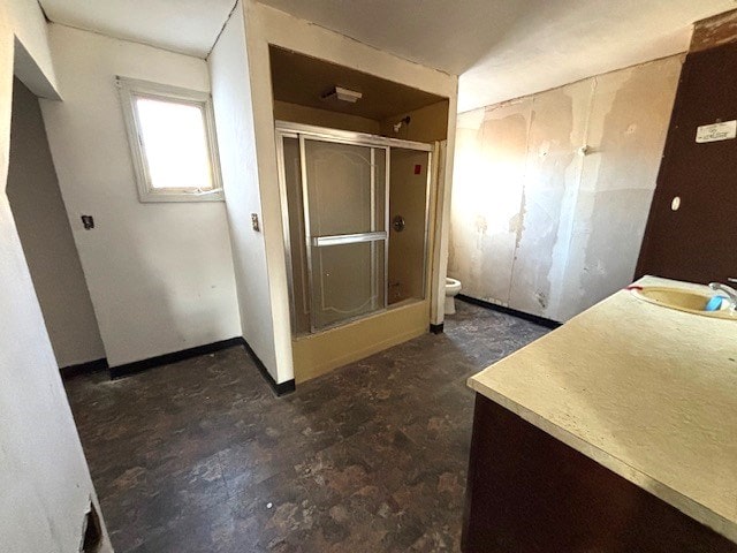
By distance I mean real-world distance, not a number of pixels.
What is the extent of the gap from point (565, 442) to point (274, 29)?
2.08m

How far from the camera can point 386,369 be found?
2.21m

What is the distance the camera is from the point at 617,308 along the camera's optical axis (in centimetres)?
121

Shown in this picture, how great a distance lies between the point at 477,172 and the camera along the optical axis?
326 centimetres

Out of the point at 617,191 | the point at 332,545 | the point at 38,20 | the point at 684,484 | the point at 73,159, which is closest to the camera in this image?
the point at 684,484

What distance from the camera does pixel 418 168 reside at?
8.58 ft

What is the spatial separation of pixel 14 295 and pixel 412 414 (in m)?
1.74

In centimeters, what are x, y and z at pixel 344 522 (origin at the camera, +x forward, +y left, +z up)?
(117, 10, -100)

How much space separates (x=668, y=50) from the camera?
1942 millimetres

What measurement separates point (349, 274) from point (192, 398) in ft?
4.69

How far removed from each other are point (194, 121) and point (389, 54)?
1484 mm

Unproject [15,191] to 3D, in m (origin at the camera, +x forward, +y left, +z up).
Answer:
(1.76, 2.15, 0.52)

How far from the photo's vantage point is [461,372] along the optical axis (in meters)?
2.18

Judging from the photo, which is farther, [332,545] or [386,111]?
[386,111]

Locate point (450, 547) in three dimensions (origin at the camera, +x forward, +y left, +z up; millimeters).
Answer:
(1084, -309, -1019)

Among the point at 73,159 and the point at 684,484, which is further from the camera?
the point at 73,159

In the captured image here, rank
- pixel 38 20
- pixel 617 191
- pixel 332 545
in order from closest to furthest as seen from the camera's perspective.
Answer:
pixel 332 545 < pixel 38 20 < pixel 617 191

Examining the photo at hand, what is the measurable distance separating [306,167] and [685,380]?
7.19 ft

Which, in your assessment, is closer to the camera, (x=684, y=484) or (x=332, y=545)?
(x=684, y=484)

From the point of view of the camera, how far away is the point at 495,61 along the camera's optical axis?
2094 mm

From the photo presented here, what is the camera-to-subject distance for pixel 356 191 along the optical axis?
8.01ft

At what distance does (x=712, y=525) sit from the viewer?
43cm

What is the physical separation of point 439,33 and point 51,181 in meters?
2.59
